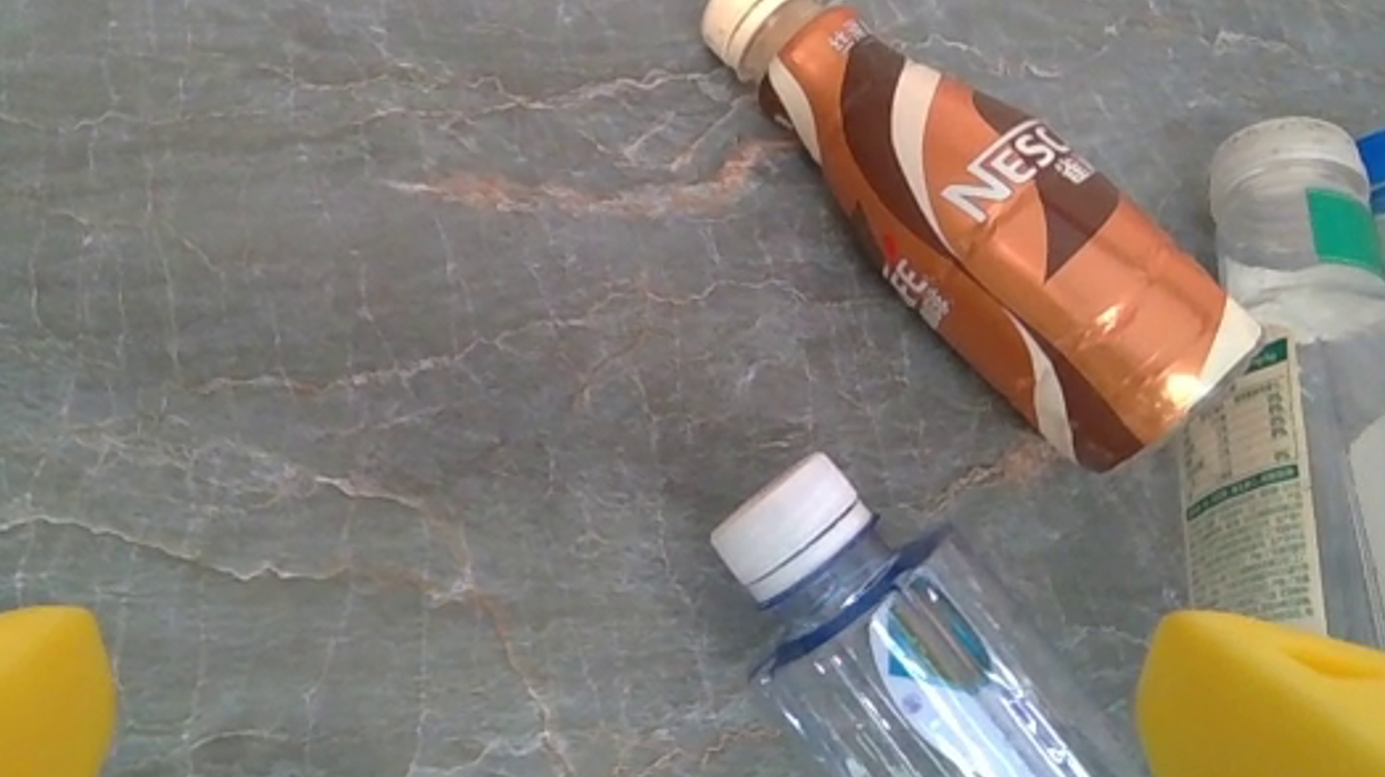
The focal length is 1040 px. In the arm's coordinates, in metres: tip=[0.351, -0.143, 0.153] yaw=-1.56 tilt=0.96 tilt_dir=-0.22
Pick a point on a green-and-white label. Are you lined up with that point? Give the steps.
Green-and-white label: pixel (1254, 564)
Spot straight below the gripper: (422, 743)
Gap right in the image ~ 0.184 m
Gap up in the image ~ 0.037 m
Image right, in the arm's axes = (cos(yaw), sin(yaw)) = (cos(-1.56), sin(-1.56)) = (0.011, -1.000)
Image up, in the arm's axes = (-sin(yaw), cos(yaw)) = (1.000, 0.011)
Move = gap right * image right + gap up * image up = 0.184 * (0.011, -1.000) + 0.037 * (1.000, 0.011) = (0.039, -0.184) m
Goal = tip + move = (0.351, -0.143) + (0.039, -0.184) = (0.390, -0.327) m
Length of the move = sqrt(0.039**2 + (-0.184)**2) = 0.188 m
Lined up (within 0.02 m)? 0.188 >= 0.02, so no
